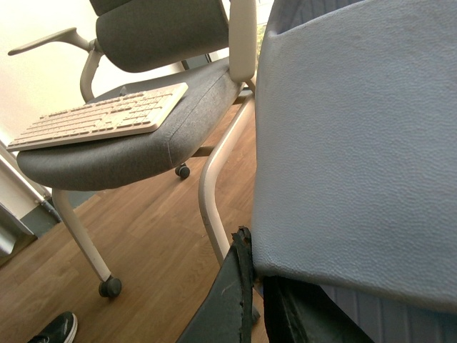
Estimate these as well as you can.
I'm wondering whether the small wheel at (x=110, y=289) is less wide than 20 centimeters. Yep
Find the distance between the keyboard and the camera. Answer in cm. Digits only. 54.2
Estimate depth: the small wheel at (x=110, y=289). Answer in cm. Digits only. 84.1
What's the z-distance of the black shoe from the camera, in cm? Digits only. 75.8
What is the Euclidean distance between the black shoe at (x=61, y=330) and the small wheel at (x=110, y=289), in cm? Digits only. 15.1
